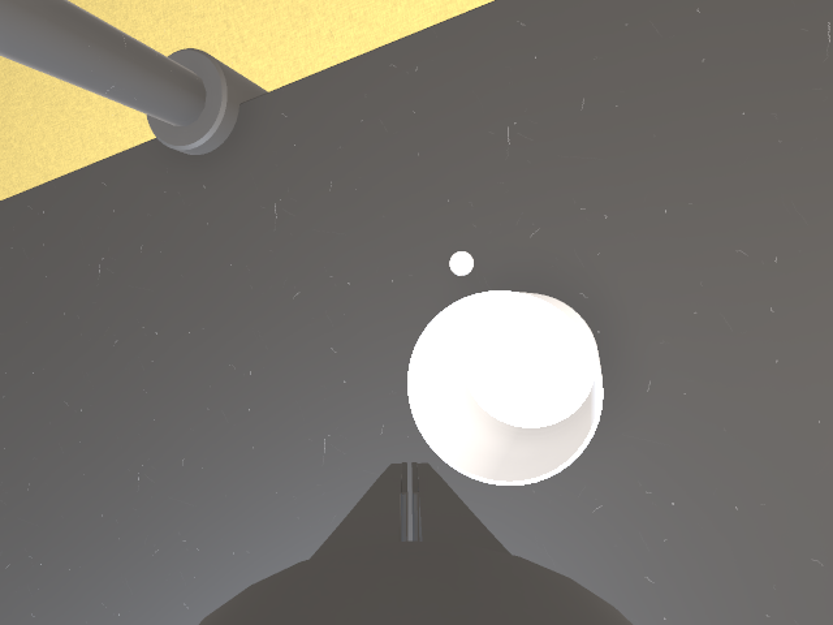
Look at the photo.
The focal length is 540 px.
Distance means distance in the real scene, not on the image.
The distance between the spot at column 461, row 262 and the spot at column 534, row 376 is 4.1 inches.
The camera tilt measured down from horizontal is 72°.
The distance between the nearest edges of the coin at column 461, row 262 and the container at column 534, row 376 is 1.2 inches.
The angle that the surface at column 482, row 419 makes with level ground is 90°.
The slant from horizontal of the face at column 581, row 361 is 0°.
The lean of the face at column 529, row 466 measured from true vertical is 0°.
